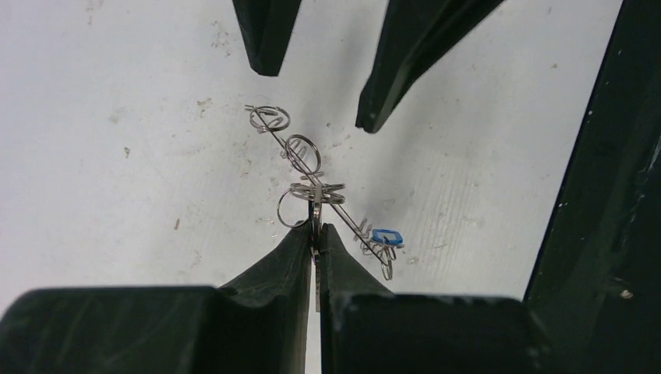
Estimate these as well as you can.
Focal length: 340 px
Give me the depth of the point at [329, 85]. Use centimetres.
32.5 cm

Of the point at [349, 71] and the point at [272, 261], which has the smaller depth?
the point at [272, 261]

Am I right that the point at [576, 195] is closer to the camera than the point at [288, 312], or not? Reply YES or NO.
NO

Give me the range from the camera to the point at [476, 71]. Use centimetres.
31.1 cm

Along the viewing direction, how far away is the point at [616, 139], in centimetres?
30.0 cm

